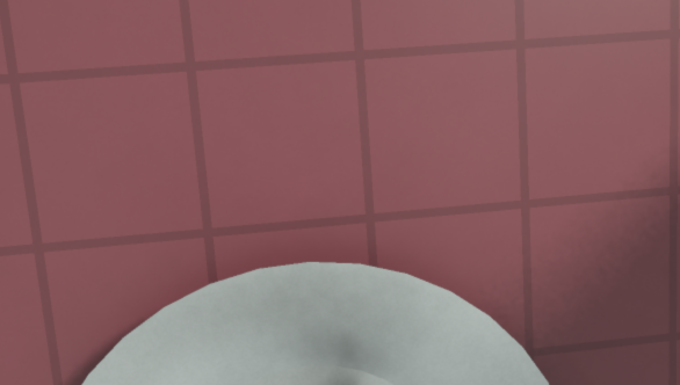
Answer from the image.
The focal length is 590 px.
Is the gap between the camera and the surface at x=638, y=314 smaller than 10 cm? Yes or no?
no

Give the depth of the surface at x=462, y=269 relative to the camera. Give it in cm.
approximately 16.8 cm

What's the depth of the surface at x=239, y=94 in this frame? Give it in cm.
approximately 15.5 cm

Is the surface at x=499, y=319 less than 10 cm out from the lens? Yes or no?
no

